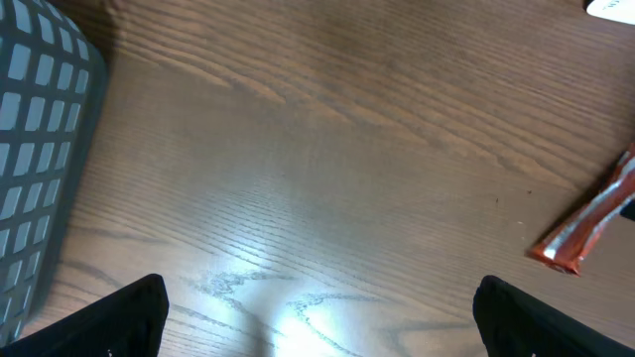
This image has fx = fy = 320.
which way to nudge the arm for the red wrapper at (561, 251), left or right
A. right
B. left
A.
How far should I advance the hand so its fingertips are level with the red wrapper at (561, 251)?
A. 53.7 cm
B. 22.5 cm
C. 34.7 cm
B.
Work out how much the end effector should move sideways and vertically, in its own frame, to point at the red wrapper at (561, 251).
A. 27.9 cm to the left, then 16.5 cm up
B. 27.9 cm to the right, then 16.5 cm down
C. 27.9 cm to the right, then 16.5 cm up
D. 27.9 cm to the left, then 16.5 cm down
B.
